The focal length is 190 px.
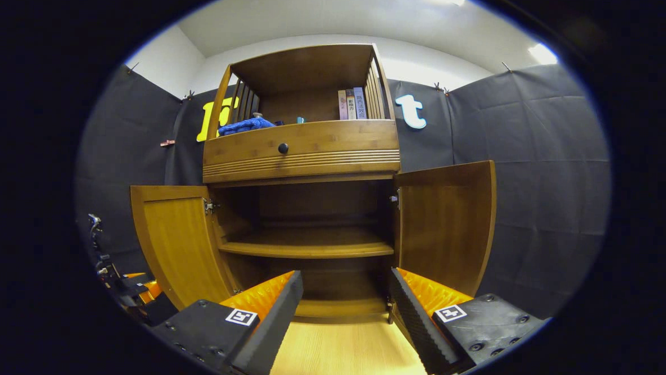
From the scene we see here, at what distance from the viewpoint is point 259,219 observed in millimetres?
809

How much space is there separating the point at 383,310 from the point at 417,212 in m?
0.439

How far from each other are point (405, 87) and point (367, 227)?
3.541 ft

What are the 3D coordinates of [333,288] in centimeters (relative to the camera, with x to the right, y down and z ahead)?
(-0.5, 47.8, 65.0)

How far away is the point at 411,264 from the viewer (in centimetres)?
34.7

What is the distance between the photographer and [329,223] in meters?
0.835

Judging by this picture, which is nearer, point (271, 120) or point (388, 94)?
point (388, 94)

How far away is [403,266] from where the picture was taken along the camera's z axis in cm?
39.0

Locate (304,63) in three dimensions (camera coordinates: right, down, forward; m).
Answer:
(-0.128, -0.584, 0.576)

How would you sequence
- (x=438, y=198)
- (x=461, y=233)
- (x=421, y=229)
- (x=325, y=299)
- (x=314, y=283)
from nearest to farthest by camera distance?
(x=461, y=233), (x=438, y=198), (x=421, y=229), (x=325, y=299), (x=314, y=283)

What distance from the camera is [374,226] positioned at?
737mm

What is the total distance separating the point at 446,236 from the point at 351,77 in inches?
32.80

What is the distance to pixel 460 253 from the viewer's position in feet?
0.634

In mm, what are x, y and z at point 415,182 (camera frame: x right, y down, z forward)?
(160, -12, 325)

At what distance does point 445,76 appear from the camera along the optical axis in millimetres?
1039

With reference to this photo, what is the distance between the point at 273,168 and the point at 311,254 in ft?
0.894

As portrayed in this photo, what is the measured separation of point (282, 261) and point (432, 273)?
74.5 cm

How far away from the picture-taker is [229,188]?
578 mm

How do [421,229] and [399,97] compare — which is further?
[399,97]

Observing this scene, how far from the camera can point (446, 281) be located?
0.212 metres

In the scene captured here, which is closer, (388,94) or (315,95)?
(388,94)

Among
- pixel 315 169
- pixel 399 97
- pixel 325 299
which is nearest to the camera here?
pixel 315 169

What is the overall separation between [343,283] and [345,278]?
48mm
